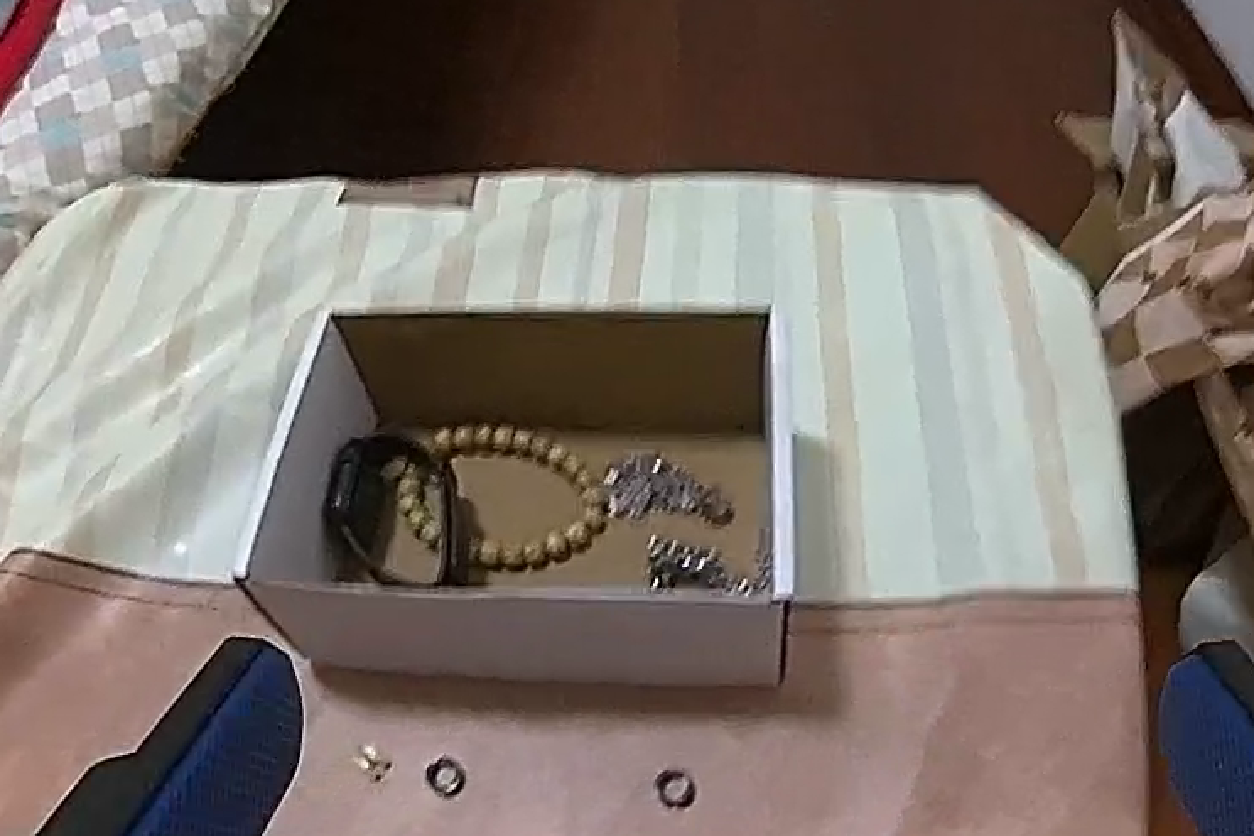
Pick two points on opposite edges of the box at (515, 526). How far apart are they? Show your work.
True size ≈ 13.6 cm
Edges: (515, 313), (515, 678)
Apparent size = 678 - 313 = 365 px
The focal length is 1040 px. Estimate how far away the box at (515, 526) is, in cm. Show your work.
Depth = focal length × true size / apparent size = 1040 × 13.6 / 365 = 38.8 cm
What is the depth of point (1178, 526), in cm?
82.5
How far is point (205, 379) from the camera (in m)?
0.447
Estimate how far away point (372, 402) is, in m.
0.424
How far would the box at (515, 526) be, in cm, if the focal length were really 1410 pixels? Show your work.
Depth = focal length × true size / apparent size = 1410 × 13.6 / 365 = 52.5 cm
